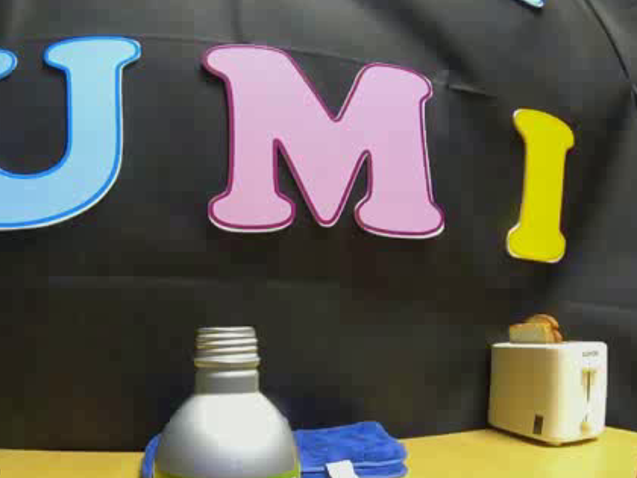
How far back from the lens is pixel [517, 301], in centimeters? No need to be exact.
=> That's 74 cm.
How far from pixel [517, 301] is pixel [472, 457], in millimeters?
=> approx 294 mm
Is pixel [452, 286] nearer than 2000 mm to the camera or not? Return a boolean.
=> true
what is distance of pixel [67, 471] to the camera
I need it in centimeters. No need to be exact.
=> It's 43 cm away.
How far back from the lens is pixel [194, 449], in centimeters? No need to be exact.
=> Maybe 17 cm.
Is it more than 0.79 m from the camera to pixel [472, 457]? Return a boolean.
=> false
